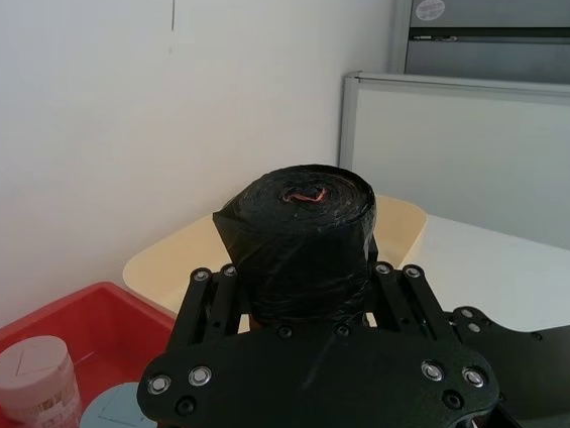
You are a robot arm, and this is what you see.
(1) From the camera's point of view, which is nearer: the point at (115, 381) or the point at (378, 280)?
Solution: The point at (378, 280)
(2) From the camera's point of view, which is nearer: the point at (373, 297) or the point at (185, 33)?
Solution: The point at (373, 297)
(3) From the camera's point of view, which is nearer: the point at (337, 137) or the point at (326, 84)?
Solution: The point at (326, 84)
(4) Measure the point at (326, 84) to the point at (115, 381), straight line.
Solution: Approx. 0.612 meters
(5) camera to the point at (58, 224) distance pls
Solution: Approx. 0.407 meters
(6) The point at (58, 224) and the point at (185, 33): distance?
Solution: Approx. 0.255 meters
